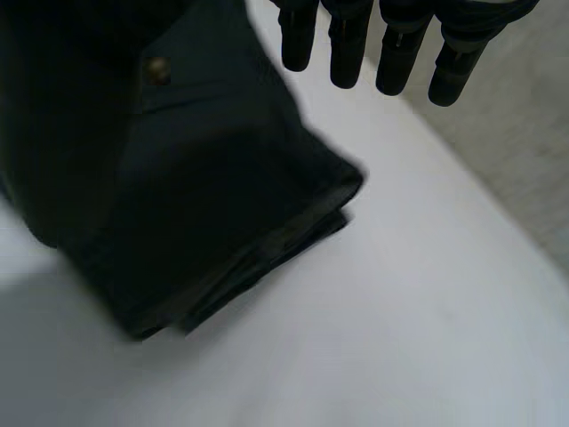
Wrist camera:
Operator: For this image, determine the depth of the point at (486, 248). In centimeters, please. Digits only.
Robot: 47.4
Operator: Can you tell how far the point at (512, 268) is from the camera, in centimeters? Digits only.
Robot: 49.0
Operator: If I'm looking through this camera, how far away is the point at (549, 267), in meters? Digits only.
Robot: 0.598
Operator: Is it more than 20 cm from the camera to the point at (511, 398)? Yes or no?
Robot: Yes.
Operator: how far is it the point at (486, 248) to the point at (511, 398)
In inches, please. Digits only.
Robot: 8.5
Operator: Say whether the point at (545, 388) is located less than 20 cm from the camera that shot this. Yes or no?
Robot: No.
